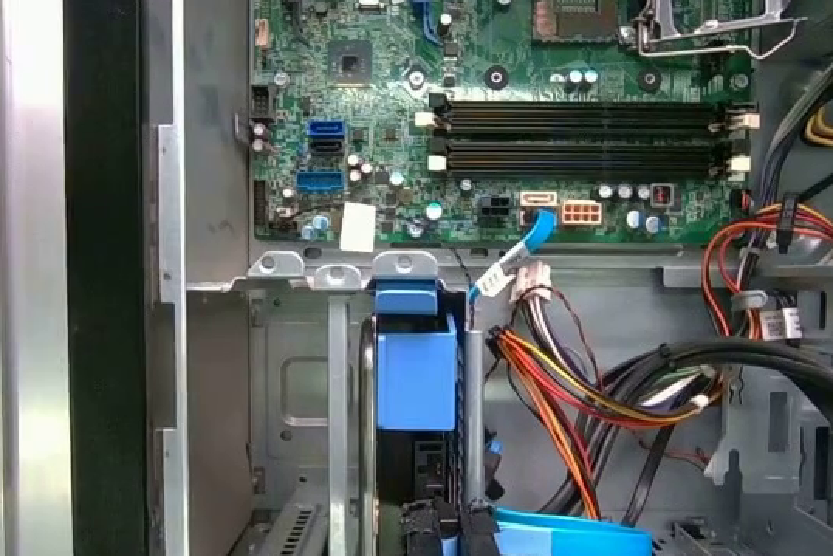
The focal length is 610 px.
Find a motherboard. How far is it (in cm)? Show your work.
Position in the image: (454, 82)
Edges: (253, 83), (751, 83)
Apparent size = 751 - 253 = 498 px
Actual size ≈ 24.3 cm
Distance = focal length * actual size / apparent size = 610 * 24.3 / 498 = 29.8 cm
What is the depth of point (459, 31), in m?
0.30
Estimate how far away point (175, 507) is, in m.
0.16
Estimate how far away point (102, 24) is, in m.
0.15
